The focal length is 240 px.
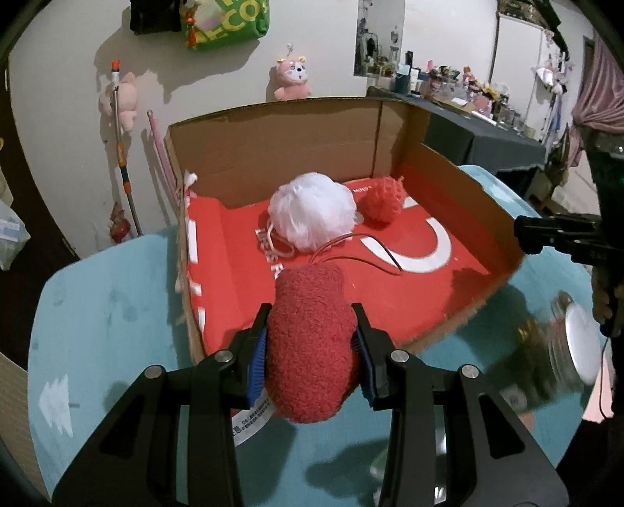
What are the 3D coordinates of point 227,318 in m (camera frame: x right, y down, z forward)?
(-0.069, 0.058, 0.187)

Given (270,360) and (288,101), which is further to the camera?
(288,101)

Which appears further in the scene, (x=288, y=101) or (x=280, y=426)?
(x=288, y=101)

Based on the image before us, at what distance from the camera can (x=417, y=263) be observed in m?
0.261

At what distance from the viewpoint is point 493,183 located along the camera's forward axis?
43.6 centimetres

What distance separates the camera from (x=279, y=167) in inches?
12.05

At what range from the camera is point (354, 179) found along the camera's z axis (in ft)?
1.224

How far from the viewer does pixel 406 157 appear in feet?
1.221

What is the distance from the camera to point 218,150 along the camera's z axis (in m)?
0.254

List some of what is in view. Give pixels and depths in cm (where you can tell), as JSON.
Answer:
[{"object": "metal lid", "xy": [573, 343]}, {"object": "white mesh puff", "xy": [312, 210]}, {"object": "red knitted pouch", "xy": [380, 202], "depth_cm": 28.1}, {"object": "cardboard box", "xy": [304, 133], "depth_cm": 28.5}, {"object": "red fuzzy plush", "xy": [310, 343], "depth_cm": 8.4}]

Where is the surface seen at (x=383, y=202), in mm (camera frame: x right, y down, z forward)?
(89, -56, 279)

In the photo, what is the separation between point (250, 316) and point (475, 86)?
182.7 cm

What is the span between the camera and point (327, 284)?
104 mm

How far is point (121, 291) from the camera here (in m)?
0.223

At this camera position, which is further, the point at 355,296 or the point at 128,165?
the point at 128,165

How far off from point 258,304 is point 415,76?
133.4cm

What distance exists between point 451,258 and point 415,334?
12.8cm

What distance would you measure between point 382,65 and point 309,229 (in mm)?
1202
